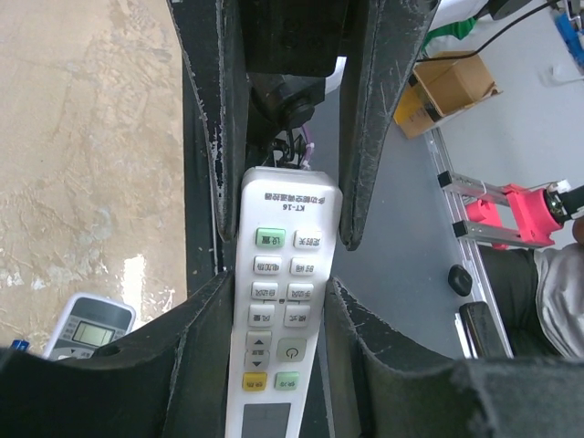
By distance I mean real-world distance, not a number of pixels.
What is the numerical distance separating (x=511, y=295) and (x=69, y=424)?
1072 millimetres

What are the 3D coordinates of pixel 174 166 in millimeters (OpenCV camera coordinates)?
(-138, -62, 399)

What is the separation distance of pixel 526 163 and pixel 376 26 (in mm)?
2496

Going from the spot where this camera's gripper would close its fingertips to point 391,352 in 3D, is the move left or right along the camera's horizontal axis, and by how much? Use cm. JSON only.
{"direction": "right", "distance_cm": 2.7}

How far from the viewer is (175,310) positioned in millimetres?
99

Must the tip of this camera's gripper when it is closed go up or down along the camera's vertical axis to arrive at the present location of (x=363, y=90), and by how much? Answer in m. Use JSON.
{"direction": "up", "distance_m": 0.063}

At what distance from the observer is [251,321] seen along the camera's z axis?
0.137 metres

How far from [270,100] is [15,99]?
236mm

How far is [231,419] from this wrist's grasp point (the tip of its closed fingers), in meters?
0.070

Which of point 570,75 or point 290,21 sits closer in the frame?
point 290,21

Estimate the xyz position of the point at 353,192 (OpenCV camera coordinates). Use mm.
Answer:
(18, -9, 117)

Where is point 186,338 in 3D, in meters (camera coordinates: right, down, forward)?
(-0.025, 0.026, 0.079)

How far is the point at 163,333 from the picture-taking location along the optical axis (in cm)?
8.2

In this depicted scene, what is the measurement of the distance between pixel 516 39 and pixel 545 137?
73.4 centimetres

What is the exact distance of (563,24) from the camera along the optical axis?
2143 millimetres

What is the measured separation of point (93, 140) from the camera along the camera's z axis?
35.4 cm

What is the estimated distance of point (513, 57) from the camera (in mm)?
2329

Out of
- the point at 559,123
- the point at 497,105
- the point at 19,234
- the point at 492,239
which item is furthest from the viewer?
the point at 497,105

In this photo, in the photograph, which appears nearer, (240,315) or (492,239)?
(240,315)

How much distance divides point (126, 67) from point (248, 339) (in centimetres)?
39.2

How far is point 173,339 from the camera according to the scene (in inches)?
3.06

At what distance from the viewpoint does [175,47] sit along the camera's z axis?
464 millimetres

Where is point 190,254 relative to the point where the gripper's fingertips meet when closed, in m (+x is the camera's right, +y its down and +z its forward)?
(-0.104, 0.009, 0.224)

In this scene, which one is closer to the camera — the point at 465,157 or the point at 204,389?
the point at 204,389

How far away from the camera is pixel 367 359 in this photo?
0.067 meters

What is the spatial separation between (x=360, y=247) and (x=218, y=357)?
1.447 ft

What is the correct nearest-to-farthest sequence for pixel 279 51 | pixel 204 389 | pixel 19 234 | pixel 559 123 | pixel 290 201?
pixel 204 389 < pixel 290 201 < pixel 279 51 < pixel 19 234 < pixel 559 123
